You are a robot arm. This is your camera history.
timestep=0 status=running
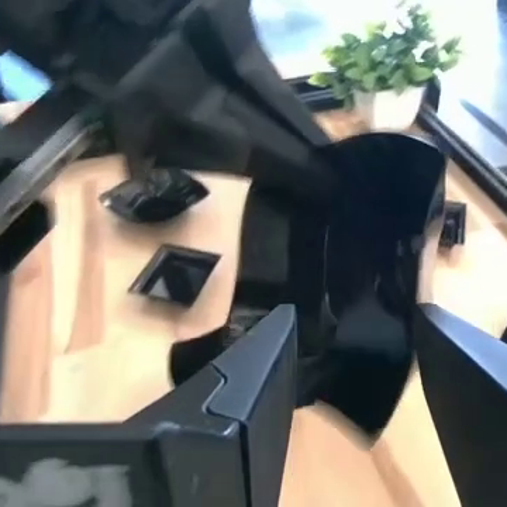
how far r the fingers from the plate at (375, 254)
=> 5.0 cm.
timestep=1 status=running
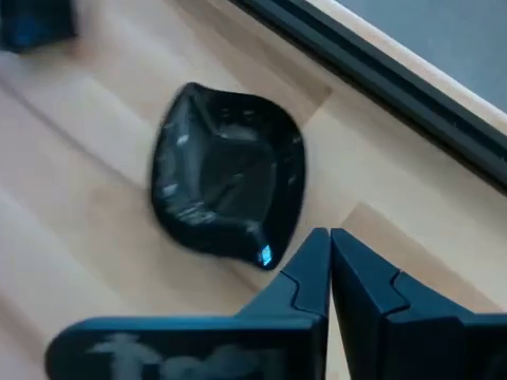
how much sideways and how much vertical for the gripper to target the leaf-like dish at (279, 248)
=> 2.3 cm left, then 3.4 cm down.
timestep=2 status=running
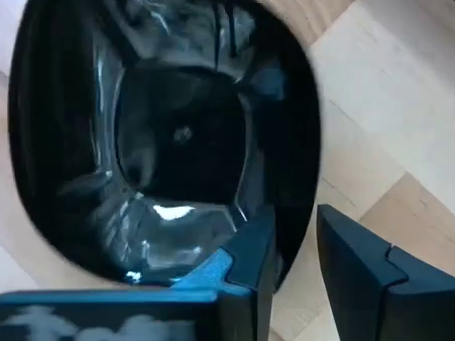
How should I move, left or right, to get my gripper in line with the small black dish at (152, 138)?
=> Left.
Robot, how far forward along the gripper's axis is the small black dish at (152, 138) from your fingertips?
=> 1.9 cm.
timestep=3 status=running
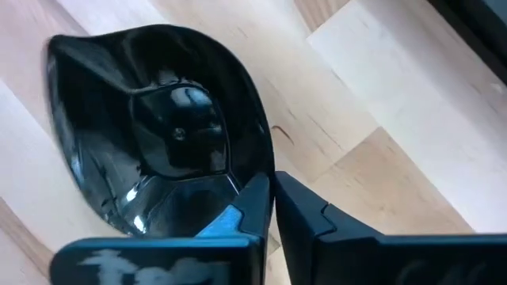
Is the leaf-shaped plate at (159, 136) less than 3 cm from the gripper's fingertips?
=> No.
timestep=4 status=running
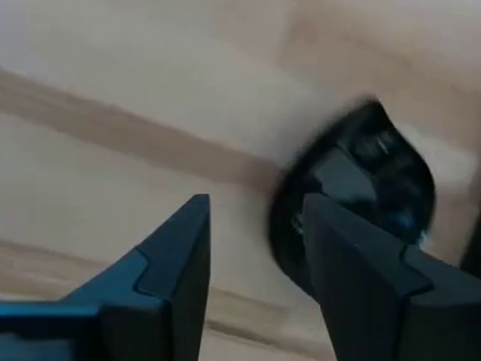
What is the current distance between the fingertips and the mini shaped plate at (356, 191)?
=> 10.2 cm.
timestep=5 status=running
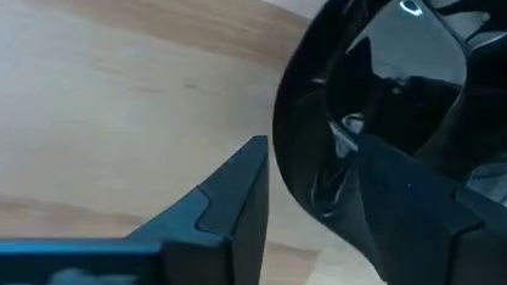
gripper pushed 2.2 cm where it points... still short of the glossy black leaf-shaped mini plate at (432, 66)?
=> No.
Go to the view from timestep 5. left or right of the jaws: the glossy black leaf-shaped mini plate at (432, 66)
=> Right.
